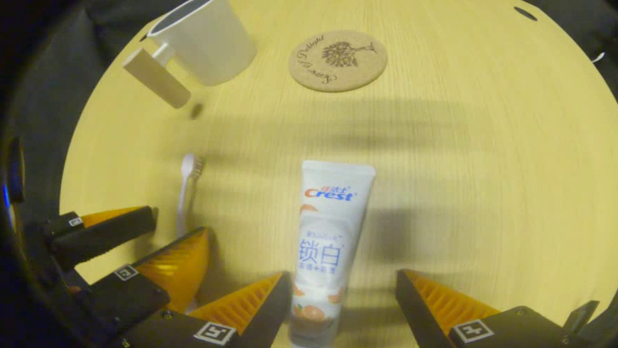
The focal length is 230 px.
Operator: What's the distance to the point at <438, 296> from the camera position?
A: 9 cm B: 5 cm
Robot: A
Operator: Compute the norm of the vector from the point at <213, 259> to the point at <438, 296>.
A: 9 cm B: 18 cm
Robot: B
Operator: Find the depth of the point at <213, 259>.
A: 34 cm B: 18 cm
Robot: B
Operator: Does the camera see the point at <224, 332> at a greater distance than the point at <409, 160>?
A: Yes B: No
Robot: B
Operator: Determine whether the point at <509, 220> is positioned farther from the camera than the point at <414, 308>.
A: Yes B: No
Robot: A
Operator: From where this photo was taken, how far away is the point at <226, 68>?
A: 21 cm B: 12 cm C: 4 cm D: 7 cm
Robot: A
